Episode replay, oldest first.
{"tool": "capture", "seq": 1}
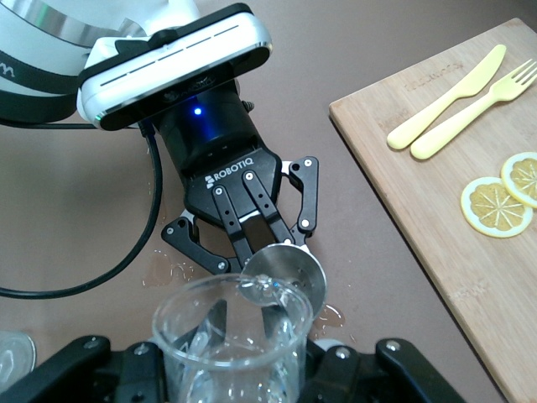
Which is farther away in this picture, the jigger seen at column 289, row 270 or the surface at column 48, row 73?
the surface at column 48, row 73
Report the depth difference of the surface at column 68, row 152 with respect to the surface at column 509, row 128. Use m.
0.127 metres
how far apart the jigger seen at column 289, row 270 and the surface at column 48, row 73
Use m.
0.229 metres
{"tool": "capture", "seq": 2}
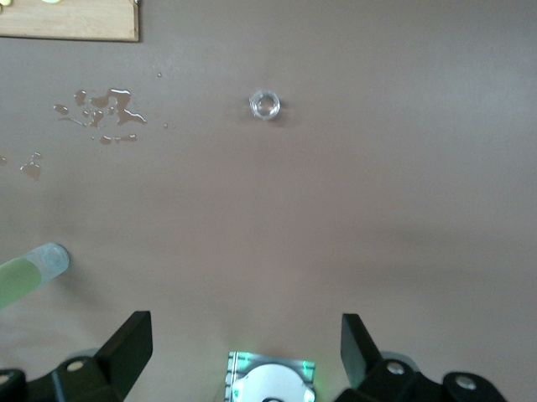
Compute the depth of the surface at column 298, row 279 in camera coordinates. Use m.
0.681 metres
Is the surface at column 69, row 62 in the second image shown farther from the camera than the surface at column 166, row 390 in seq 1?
yes
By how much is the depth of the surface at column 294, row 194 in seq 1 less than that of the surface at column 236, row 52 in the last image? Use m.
0.224 metres
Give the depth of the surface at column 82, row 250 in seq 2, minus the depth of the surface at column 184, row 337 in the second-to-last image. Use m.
0.564 metres
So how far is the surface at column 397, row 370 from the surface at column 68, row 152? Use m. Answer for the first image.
0.493 metres
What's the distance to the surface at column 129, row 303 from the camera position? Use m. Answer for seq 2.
0.722 metres
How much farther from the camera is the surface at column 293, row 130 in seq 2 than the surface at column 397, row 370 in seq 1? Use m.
0.517 metres
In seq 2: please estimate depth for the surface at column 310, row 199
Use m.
0.639 metres
